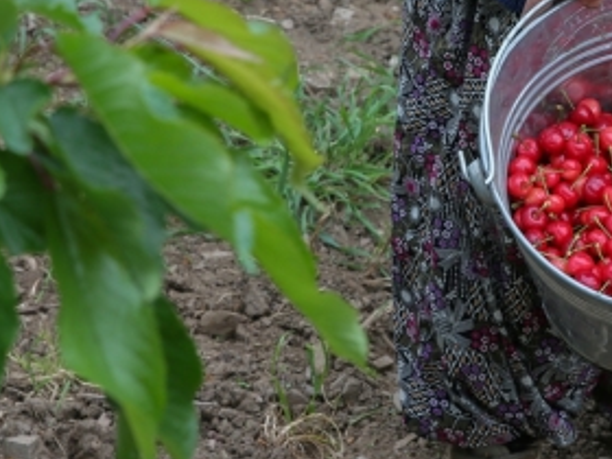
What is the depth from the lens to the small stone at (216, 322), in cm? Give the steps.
Edges: (197, 322), (241, 322)
Actual size across the view ≈ 7.4 cm
Size in pixels = 241 - 197 = 44 px
Focal length ≈ 1590 px
Distance from the camera = focal length * actual size / size in pixels = 1590 * 7.4 / 44 = 267.4 cm
